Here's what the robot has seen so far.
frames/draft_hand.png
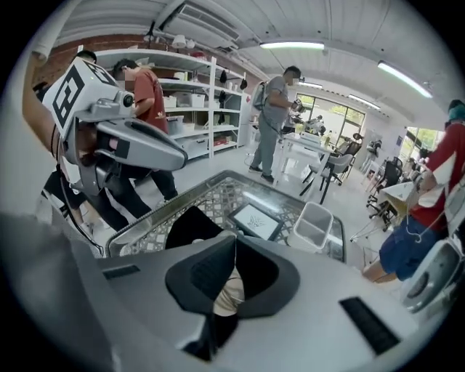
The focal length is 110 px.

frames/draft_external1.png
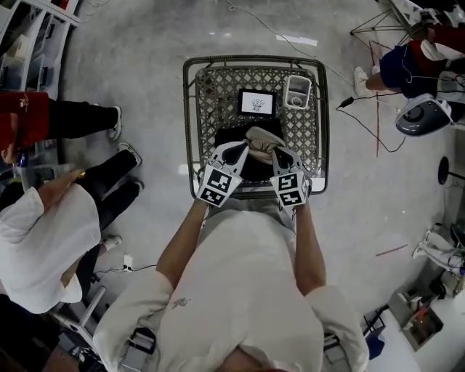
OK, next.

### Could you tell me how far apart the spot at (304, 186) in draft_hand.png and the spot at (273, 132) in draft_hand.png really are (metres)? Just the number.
1.14

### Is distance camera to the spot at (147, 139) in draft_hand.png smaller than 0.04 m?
Nope.

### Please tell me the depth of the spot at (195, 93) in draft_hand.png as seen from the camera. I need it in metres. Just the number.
1.77

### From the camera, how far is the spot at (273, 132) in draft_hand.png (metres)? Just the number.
1.28

